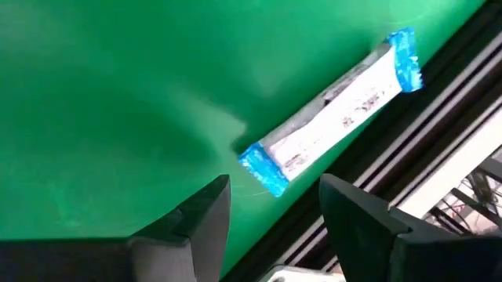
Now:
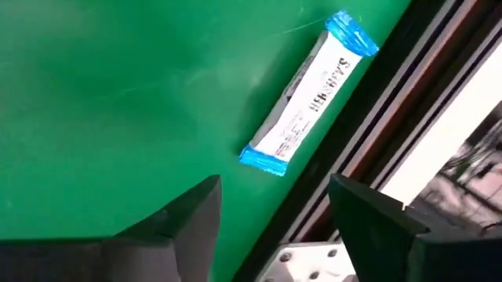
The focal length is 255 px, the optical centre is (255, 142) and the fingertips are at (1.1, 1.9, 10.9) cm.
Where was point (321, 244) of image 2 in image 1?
[315, 272]
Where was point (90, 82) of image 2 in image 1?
out of view
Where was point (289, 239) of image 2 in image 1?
[285, 261]
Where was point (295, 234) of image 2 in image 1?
[291, 257]
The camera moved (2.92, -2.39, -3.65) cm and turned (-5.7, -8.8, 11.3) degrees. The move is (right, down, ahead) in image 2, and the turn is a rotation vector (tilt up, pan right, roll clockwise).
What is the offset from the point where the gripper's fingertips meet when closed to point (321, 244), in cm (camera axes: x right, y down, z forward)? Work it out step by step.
In image 1: (315, 272)
Lens distortion: small
Corrected for the turn = (315, 272) rotated by (5.7, 8.8, -11.3) degrees = (377, 230)
Disparity in x = 377 - 321 = 56 px
Pixels from centre = 377 - 255 = 122 px
Depth = (focal length * move right - pixels from centre * move ahead) / disparity = (255 * 2.92 - 122 * (-3.65)) / 56 = (744.6 - (-445.3)) / 56 = 1189.9 / 56 = 21.2 cm
Right of the camera = (x - centre x) * depth / focal length = (321 - 255) * 21.2 / 255 = 5.5 cm
Down from the camera = (y - centre y) * depth / focal length = (244 - 142) * 21.2 / 255 = 8.5 cm
Offset = (right, down, depth) - fingertips = (5.5, 8.5, 21.2) - (1.1, 1.9, 10.9) = (4.4, 6.6, 10.3) cm
Between the fingers? no
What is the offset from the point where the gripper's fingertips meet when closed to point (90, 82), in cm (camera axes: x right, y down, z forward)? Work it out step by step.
In image 1: out of view, so can't triangulate
Depth ≈ 10.3 cm
Right of the camera = (x - centre x) * depth / focal length = (90 - 255) * 10.3 / 255 = -6.7 cm
Down from the camera = (y - centre y) * depth / focal length = (82 - 142) * 10.3 / 255 = -2.4 cm
Offset = (right, down, depth) - fingertips = (-6.7, -2.4, 10.3) - (1.1, 1.9, 10.9) = (-7.8, -4.3, -0.6) cm
Between the fingers? no
